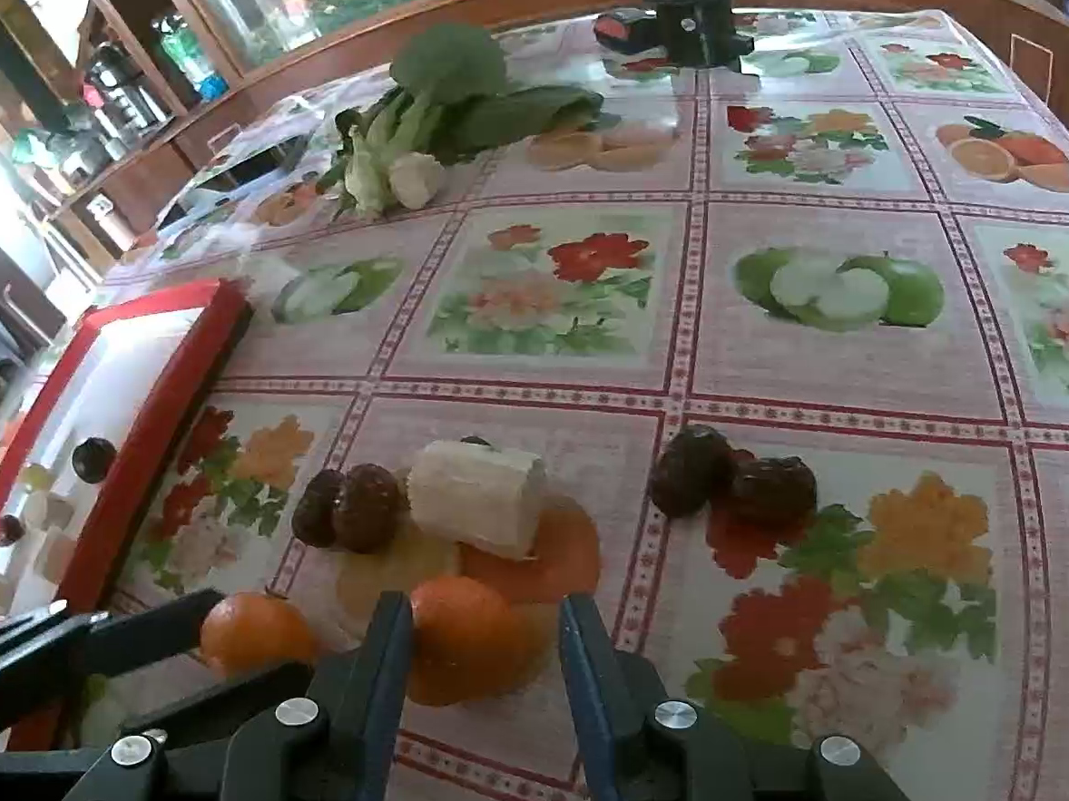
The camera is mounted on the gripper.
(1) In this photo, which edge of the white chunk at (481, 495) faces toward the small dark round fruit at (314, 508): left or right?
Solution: left
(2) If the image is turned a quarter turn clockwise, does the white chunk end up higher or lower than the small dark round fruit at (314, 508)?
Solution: lower
